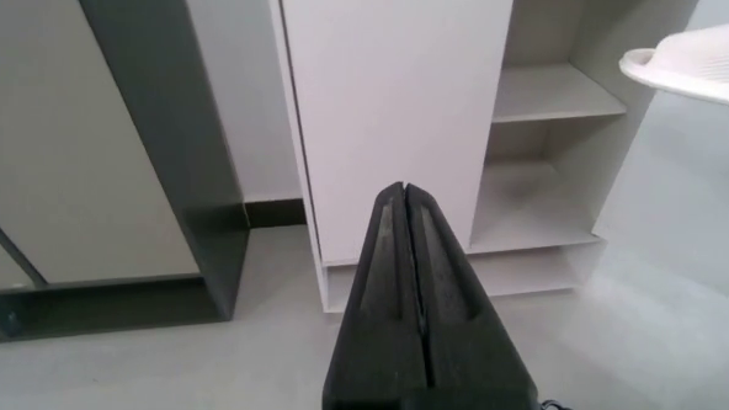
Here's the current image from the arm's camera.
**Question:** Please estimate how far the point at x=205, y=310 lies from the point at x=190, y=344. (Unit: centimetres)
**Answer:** 4.7

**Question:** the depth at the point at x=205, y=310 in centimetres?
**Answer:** 55.6

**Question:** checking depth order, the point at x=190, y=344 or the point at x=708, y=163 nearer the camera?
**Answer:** point at x=708, y=163

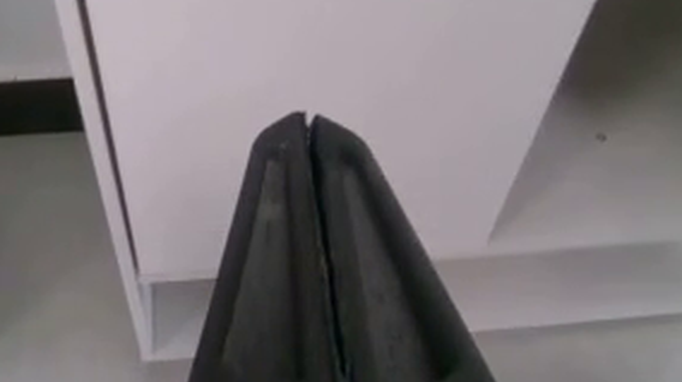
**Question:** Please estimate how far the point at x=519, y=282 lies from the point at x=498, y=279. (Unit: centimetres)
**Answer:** 1.4

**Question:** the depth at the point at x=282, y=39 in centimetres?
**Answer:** 28.6

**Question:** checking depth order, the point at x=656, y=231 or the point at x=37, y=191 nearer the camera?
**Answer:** point at x=656, y=231

